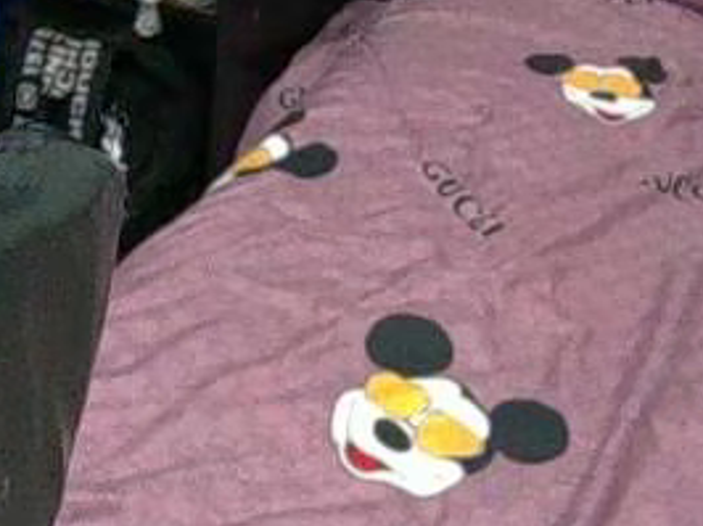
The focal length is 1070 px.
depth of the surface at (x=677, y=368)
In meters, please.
That's 0.702 m.
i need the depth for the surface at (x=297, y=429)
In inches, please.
Its depth is about 24.9 in.
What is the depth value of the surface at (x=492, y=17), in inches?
42.9 in, roughly.
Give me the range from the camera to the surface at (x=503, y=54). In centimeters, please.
It's roughly 103.3 cm from the lens.
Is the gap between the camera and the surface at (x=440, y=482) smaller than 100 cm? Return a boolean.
true
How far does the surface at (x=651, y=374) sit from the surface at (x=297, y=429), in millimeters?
232 mm
